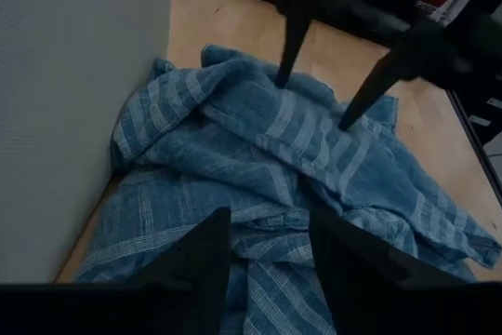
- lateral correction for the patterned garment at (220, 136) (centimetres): left: 2.5
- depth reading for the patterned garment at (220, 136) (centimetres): 17.5
